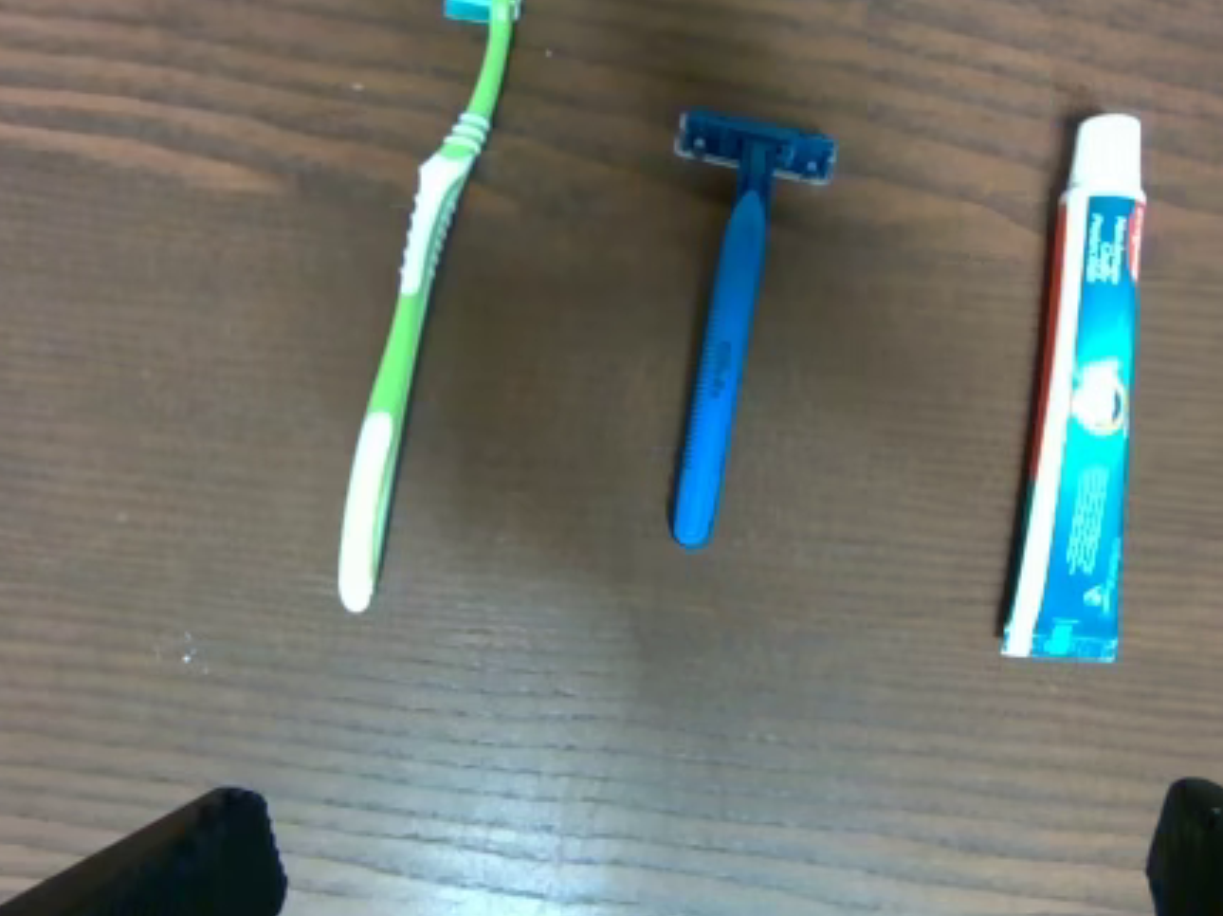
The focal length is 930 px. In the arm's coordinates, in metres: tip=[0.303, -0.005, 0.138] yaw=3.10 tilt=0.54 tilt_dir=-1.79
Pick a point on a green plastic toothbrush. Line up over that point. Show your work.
Green plastic toothbrush: pixel (436, 203)
Spot straight below the gripper: (628, 679)
Offset right in the picture ≈ -0.051 m
Offset up in the picture ≈ 0.120 m
Picture right, in the arm's axes = (cos(yaw), sin(yaw)) = (cos(3.10), sin(3.10)) = (-0.999, 0.042)
Picture up, in the arm's axes = (-sin(yaw), cos(yaw)) = (-0.042, -0.999)
Move = offset right × picture right + offset up × picture up = -0.051 × (-0.999, 0.042) + 0.120 × (-0.042, -0.999) = (0.046, -0.122) m
Target = tip + move = (0.303, -0.005) + (0.046, -0.122) = (0.349, -0.127) m
Distance to move = √(0.046² + (-0.122)²) = 0.130 m
Lined up to begin with (within 0.02 m)? 0.130 ≥ 0.02, so no
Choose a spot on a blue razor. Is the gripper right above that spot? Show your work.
Blue razor: pixel (732, 143)
Spot straight below the gripper: (628, 679)
Offset right in the picture ≈ 0.024 m
Offset up in the picture ≈ 0.140 m
Picture right, in the arm's axes = (cos(yaw), sin(yaw)) = (cos(3.10), sin(3.10)) = (-0.999, 0.042)
Picture up, in the arm's axes = (-sin(yaw), cos(yaw)) = (-0.042, -0.999)
Move = offset right × picture right + offset up × picture up = 0.024 × (-0.999, 0.042) + 0.140 × (-0.042, -0.999) = (-0.030, -0.139) m
Target = tip + move = (0.303, -0.005) + (-0.030, -0.139) = (0.273, -0.144) m
Distance to move = √((-0.030)² + (-0.139)²) = 0.142 m
Lined up (within 0.02 m)? 0.142 ≥ 0.02, so no
